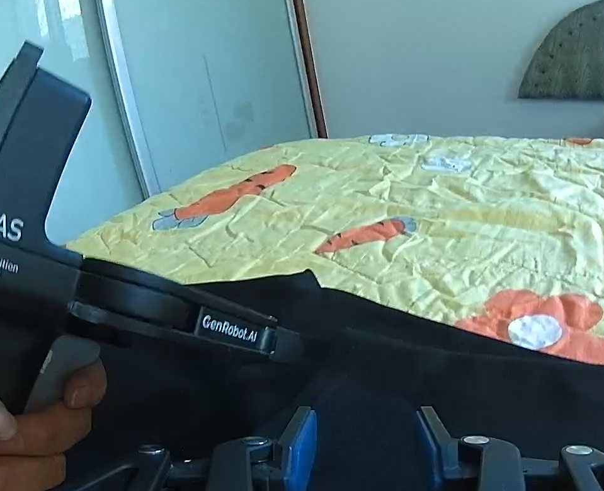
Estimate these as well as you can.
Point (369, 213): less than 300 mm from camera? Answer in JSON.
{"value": false}
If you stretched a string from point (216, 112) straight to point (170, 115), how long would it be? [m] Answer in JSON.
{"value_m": 0.170}
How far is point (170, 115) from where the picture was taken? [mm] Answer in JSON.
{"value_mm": 1262}
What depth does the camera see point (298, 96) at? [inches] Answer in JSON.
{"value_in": 65.8}
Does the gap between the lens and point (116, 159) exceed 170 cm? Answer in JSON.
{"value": false}
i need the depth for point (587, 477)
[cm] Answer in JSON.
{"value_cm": 6.5}
